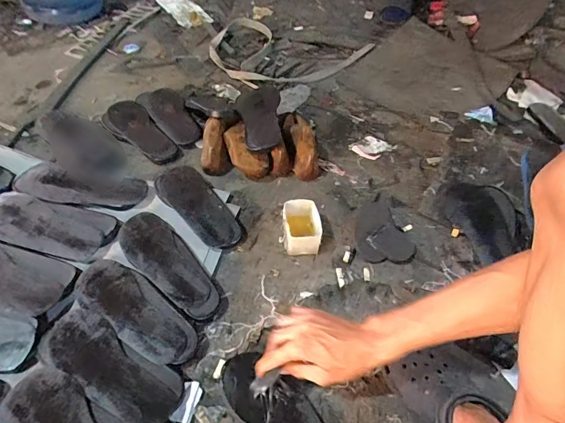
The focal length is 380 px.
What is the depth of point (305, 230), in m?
0.72
